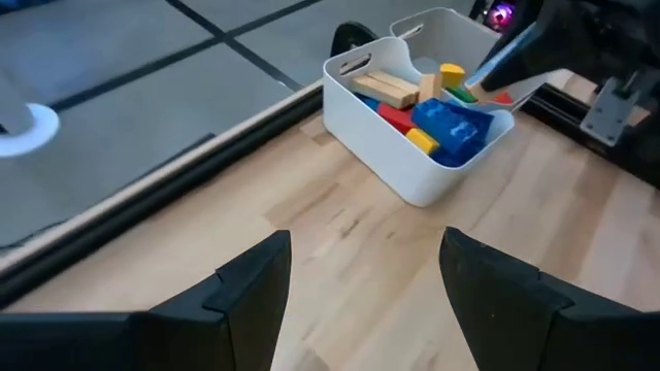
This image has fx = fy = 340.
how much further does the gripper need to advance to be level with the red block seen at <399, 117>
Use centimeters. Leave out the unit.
29.7
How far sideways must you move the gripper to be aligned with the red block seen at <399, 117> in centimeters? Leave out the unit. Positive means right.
+6.6
